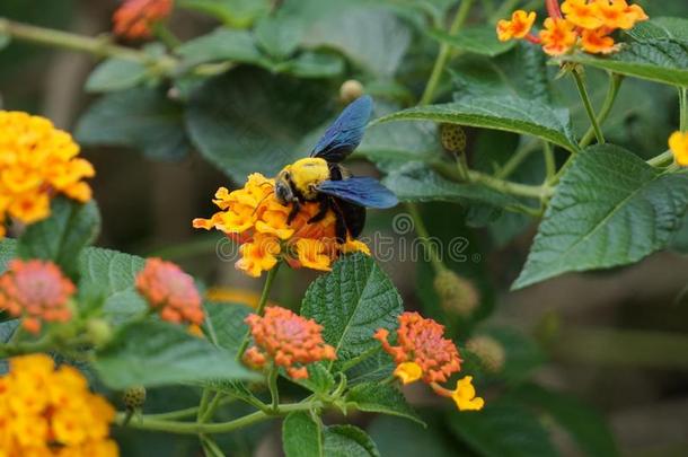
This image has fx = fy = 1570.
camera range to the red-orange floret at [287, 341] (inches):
11.4
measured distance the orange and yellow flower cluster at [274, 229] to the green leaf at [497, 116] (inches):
2.0
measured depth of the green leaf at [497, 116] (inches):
12.4
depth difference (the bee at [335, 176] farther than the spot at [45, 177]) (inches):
2.0
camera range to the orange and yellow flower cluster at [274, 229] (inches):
12.3
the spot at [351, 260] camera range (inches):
12.7
